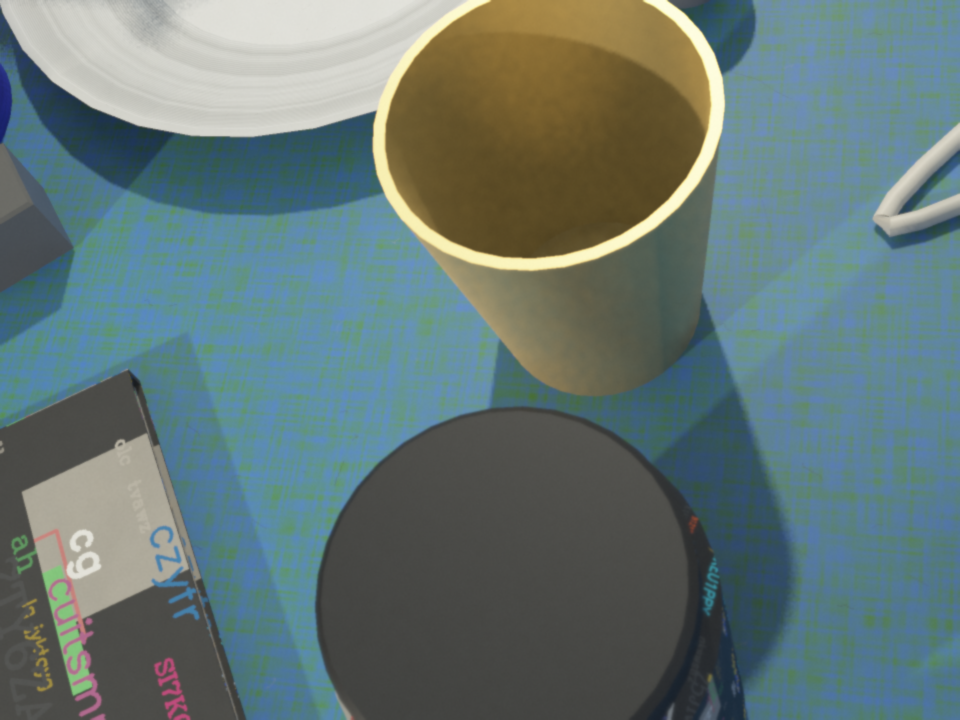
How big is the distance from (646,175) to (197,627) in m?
0.19

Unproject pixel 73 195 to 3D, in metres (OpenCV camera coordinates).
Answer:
(-0.151, -0.061, 0.524)

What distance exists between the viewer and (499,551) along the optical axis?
29.1 centimetres

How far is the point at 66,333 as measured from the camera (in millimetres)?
497

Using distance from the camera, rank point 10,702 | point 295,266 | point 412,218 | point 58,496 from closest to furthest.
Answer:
point 412,218 < point 10,702 < point 58,496 < point 295,266

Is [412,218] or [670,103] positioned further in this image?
[670,103]

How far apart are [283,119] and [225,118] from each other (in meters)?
0.02

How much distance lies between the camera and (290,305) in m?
0.48

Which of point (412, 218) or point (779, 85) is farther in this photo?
point (779, 85)

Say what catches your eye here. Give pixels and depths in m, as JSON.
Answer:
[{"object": "cup", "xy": [562, 177], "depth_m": 0.446}]

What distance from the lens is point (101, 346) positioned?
491 mm

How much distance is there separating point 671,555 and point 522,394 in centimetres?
17.0

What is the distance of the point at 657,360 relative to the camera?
42.8 centimetres

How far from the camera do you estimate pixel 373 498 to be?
0.30 metres

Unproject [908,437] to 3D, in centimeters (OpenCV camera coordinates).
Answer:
(12.6, 2.3, 41.5)

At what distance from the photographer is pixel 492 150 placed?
424 mm

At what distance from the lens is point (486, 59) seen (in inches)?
15.73

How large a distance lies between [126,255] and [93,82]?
0.221 ft
